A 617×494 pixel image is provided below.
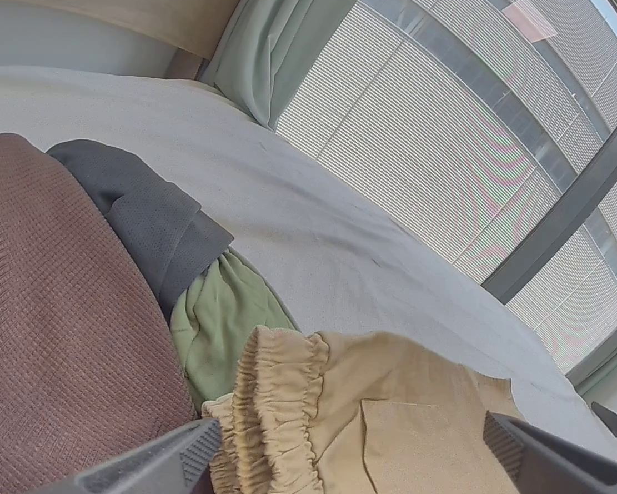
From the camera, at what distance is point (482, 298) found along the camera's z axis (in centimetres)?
94.2

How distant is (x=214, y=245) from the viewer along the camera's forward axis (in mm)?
204

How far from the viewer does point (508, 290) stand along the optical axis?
46.84 inches

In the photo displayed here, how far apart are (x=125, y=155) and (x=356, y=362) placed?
214mm

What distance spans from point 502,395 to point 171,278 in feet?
1.561

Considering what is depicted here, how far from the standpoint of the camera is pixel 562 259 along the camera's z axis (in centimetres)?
114.2

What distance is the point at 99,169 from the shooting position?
167 mm

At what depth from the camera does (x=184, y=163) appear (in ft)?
1.163

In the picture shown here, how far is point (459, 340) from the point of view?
17.49 inches

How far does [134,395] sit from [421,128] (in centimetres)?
120.4

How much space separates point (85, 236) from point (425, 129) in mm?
1180

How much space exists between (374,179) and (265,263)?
3.141 feet

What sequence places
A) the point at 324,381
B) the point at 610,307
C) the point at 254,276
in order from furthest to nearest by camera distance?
the point at 610,307 → the point at 254,276 → the point at 324,381

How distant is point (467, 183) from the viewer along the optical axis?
1124 millimetres

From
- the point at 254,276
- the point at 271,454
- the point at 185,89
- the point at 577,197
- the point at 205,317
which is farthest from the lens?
the point at 577,197

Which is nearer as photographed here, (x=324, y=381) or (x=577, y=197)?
(x=324, y=381)

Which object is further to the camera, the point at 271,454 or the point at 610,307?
the point at 610,307

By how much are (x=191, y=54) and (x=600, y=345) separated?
2563 millimetres

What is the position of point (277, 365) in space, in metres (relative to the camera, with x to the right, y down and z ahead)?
(-0.013, 0.046, 0.107)

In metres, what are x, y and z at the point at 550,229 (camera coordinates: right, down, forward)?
(1.162, -0.115, 1.106)

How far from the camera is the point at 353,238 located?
1.747ft

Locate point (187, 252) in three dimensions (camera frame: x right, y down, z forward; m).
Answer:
(-0.075, 0.002, 0.173)

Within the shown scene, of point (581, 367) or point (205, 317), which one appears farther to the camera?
point (581, 367)
